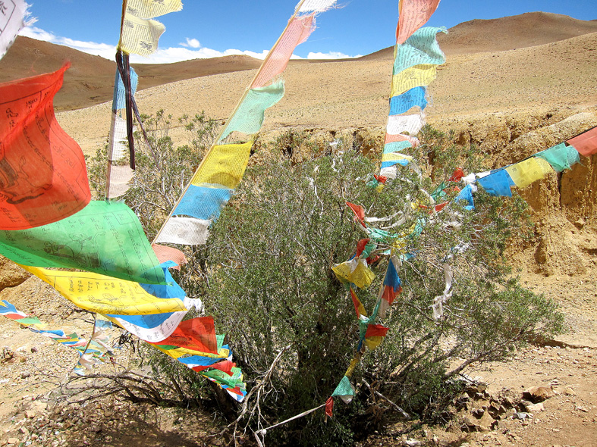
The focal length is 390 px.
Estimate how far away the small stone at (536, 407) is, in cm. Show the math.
Opposite edges: (525, 407), (544, 407)
Real size ≈ 29.3 cm
Size in pixels = 544 - 525 = 19 px
Distance from the camera = focal length × real size / size in pixels = 390 × 29.3 / 19 = 601.4 cm
